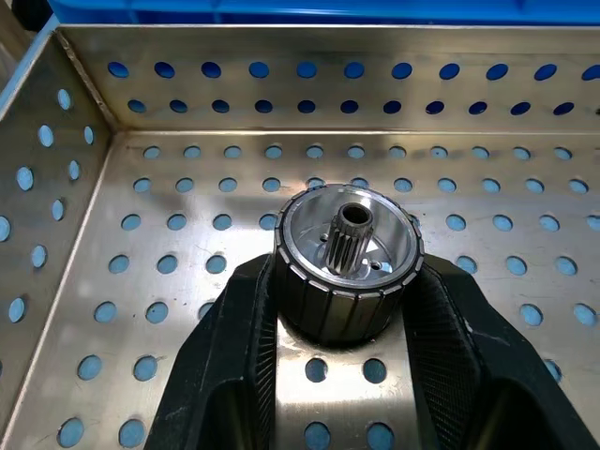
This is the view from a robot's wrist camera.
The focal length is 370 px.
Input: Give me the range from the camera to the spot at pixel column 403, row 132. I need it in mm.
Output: About 139mm.
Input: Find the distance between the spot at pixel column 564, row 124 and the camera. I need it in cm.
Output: About 13.5cm.
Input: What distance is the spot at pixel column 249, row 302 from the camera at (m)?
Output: About 0.074m.
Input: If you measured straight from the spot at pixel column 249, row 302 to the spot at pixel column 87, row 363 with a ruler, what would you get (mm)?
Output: About 53mm.
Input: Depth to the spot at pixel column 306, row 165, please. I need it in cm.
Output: About 13.0cm.
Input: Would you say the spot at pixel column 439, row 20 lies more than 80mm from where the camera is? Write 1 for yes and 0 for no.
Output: 1
